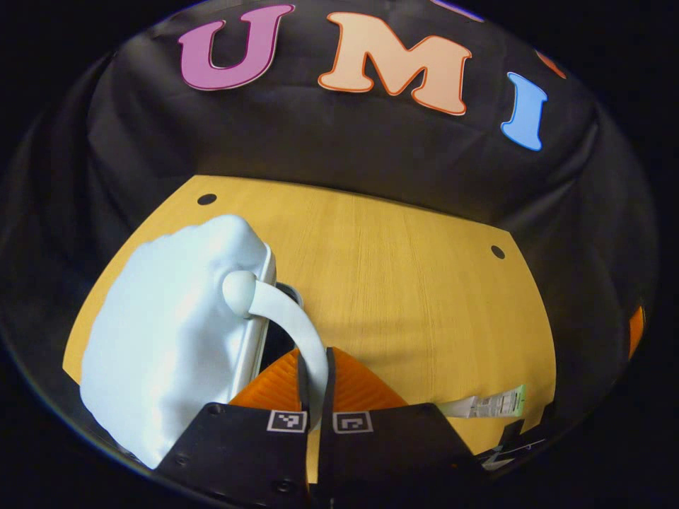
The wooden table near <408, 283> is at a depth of 0.436 m.
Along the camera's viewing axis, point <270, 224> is 0.489 m out.
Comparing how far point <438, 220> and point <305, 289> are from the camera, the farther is point <438, 220>.
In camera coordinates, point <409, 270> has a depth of 0.459 m.
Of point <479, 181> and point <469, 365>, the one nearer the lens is point <469, 365>.
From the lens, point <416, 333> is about 0.360 m away.
